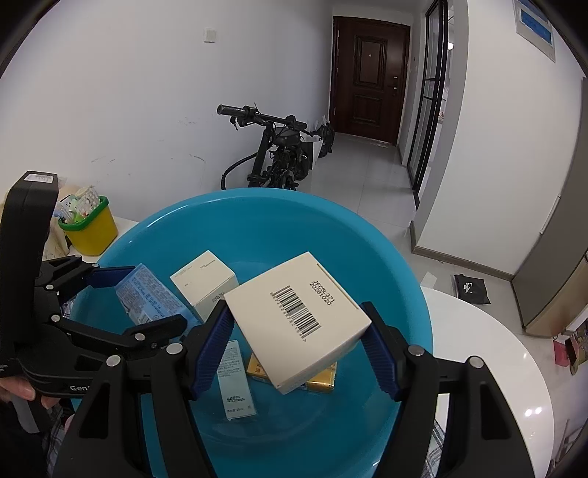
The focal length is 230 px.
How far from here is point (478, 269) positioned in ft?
4.089

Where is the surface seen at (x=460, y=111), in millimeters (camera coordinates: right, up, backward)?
(847, 676, -748)

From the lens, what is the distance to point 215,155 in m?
1.143

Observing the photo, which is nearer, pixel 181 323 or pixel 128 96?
pixel 181 323

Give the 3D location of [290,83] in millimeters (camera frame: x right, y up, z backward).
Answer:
(-20, 1509, -1703)

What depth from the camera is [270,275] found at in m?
0.109

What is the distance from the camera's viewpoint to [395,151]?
10.005 feet

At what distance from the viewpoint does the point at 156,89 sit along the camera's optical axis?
2.031ft

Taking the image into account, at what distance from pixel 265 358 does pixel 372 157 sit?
3.110 meters

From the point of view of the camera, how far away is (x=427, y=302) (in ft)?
0.910

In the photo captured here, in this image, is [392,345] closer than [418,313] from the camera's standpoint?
Yes

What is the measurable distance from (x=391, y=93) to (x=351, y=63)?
78.1 centimetres

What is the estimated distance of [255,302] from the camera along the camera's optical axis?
101 millimetres

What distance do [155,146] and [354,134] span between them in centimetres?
341.8

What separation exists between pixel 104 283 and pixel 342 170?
8.124 feet

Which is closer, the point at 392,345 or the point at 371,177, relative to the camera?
the point at 392,345

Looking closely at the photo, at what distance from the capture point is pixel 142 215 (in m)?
0.791

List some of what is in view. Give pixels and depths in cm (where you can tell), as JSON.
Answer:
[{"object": "bicycle", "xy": [279, 146]}, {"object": "narrow white carton", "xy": [235, 382], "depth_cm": 17.7}, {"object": "large blue basin", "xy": [279, 220], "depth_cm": 29.2}, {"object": "white box", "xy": [206, 279], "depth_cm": 22.9}, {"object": "white table", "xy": [489, 360]}, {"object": "barcode", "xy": [298, 313], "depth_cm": 9.6}]
